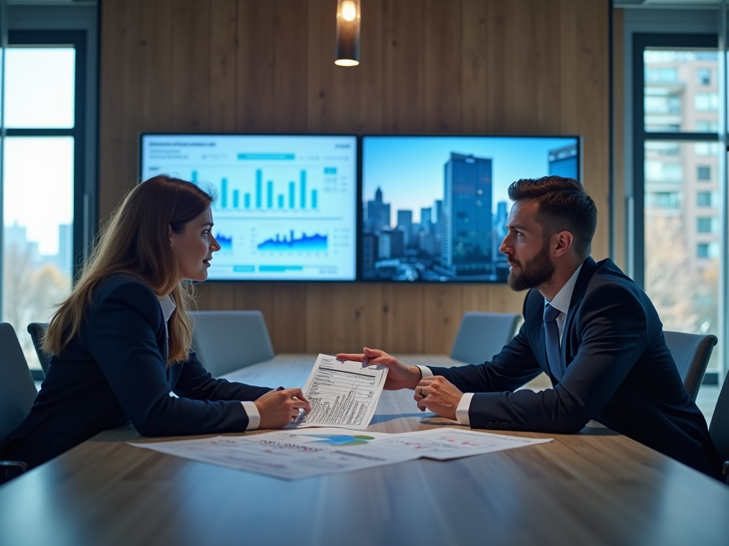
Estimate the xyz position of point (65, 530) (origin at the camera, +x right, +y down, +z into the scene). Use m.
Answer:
(-0.32, 0.28, 0.77)

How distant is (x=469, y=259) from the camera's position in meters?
4.21

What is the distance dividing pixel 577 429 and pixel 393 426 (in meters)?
0.36

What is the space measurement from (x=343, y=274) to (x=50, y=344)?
279cm

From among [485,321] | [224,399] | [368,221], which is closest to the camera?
[224,399]

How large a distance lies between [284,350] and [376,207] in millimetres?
1039

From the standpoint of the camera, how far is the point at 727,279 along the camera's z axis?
440 cm

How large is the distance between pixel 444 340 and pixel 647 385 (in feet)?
9.02

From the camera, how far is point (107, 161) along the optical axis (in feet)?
14.3

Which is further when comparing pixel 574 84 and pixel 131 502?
pixel 574 84

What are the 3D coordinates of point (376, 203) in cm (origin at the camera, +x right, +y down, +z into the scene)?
(7, -41, 421)

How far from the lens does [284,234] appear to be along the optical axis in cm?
421

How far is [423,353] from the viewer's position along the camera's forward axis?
14.3ft

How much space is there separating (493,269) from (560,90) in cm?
121

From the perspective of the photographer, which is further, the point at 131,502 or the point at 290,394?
the point at 290,394

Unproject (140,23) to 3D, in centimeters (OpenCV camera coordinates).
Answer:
(-137, -153, 434)

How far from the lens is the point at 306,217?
13.8 ft

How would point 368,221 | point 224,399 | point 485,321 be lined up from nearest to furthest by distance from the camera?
point 224,399 < point 485,321 < point 368,221

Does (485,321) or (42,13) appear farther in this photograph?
(42,13)

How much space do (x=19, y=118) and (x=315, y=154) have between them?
6.56 feet

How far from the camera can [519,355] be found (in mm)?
1991

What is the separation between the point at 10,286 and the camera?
4562 mm

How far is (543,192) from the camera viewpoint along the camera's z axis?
1866 mm
